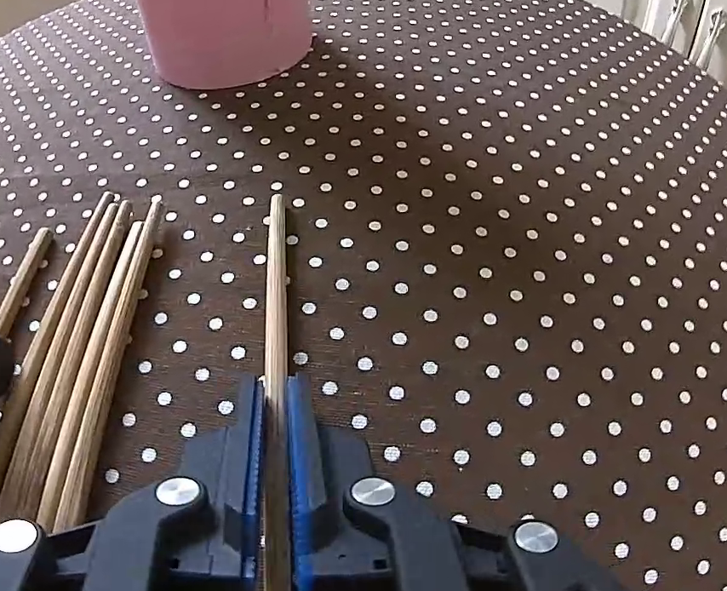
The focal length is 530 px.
> What's the depth of the surface at column 12, row 78 in this frame?
A: 38 centimeters B: 24 centimeters
B: 24 centimeters
> What's the depth to the surface at column 256, row 418?
A: 20 centimeters B: 10 centimeters C: 5 centimeters
B: 10 centimeters
> need distance the surface at column 507, row 582 to the surface at column 699, row 421
A: 4 centimeters B: 6 centimeters C: 3 centimeters D: 10 centimeters
D: 10 centimeters
> How far is the surface at column 256, row 418 located from the surface at column 469, row 446?
A: 6 centimeters B: 1 centimeter C: 3 centimeters D: 12 centimeters
A: 6 centimeters
